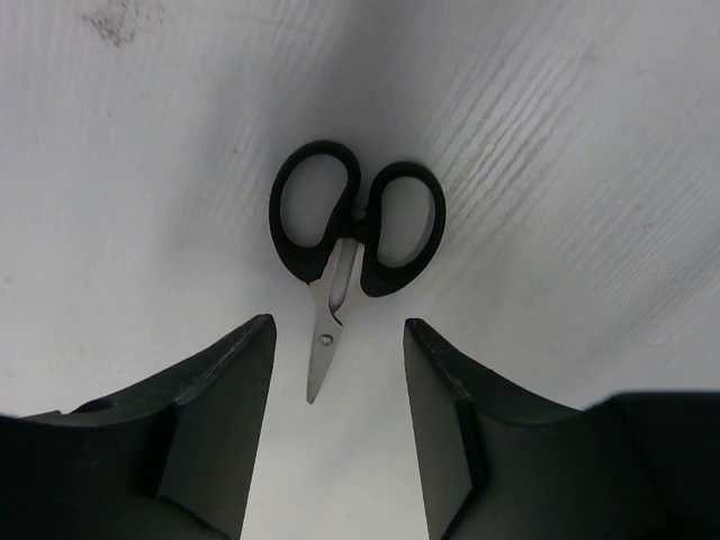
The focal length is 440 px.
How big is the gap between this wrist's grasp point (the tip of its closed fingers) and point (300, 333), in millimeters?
35

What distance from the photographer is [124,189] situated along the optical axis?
0.150 m

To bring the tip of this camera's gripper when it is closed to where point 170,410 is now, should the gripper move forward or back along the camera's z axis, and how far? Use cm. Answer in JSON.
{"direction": "back", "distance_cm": 7.9}

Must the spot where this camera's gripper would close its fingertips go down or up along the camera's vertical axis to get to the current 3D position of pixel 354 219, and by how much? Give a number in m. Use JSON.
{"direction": "up", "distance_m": 0.036}

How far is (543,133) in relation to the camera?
0.134m

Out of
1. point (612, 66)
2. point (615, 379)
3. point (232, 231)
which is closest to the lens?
point (612, 66)

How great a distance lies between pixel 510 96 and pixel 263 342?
104mm

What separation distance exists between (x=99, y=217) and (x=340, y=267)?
0.088 meters

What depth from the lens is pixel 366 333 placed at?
0.583ft

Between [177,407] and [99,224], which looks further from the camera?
[99,224]

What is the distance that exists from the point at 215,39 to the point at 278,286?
0.084 meters

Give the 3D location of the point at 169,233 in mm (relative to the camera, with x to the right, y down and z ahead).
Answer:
(-67, -16, 158)

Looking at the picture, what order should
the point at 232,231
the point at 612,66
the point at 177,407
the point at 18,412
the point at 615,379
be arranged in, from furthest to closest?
the point at 18,412, the point at 615,379, the point at 232,231, the point at 612,66, the point at 177,407

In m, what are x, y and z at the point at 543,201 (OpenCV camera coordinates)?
(0.063, -0.025, 0.146)

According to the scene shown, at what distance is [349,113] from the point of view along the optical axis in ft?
0.439

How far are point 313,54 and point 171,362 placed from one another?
0.138m

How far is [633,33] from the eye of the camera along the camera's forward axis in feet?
0.392

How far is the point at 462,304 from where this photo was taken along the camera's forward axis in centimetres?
16.8

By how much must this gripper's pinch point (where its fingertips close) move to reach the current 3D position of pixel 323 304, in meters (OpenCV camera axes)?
(-0.007, -0.006, 0.020)

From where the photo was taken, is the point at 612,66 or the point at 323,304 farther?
the point at 323,304

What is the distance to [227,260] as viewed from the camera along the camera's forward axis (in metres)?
0.163

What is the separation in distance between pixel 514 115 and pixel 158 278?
13.8 centimetres

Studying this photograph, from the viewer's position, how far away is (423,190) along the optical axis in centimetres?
14.5

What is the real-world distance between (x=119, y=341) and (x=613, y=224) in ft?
0.647

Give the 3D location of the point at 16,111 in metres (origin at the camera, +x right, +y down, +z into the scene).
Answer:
(-0.107, -0.052, 0.137)

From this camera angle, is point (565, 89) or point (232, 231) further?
point (232, 231)

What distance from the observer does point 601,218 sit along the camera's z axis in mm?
148
